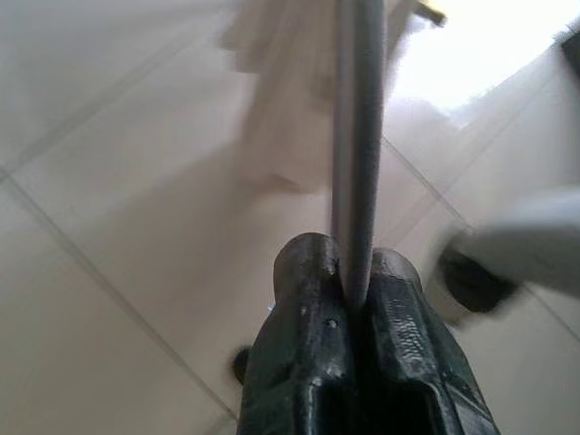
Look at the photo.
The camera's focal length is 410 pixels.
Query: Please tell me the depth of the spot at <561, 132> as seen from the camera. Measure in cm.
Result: I'd estimate 92.0 cm.
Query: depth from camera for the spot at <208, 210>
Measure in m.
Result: It's 0.806 m away.
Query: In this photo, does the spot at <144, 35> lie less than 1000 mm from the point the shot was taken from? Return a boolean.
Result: true
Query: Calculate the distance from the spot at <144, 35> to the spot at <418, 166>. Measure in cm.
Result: Straight line: 61.8 cm.
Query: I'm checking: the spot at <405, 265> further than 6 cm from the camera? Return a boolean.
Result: true
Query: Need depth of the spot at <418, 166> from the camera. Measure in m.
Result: Estimated at 0.846 m.
